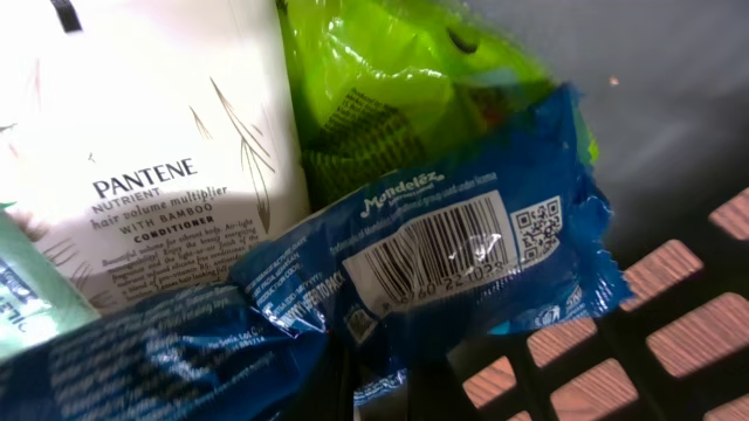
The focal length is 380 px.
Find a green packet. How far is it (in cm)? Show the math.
Position in the image: (406, 77)
Edges: (294, 104), (538, 63)
Size in pixels = sqrt((538 - 294)^2 + (104 - 63)^2) = 247 px
Physical size ≈ 6.2 cm
Depth = focal length * physical size / size in pixels = 380 * 6.2 / 247 = 9.5 cm
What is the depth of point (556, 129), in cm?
8.4
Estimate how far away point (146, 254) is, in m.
0.10
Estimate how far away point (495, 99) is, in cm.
9.2
